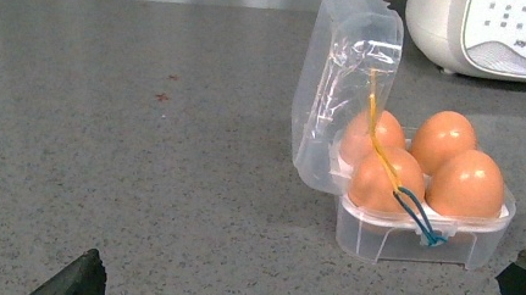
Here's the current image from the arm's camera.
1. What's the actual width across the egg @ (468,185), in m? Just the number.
0.038
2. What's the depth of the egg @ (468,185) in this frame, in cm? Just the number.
25.5
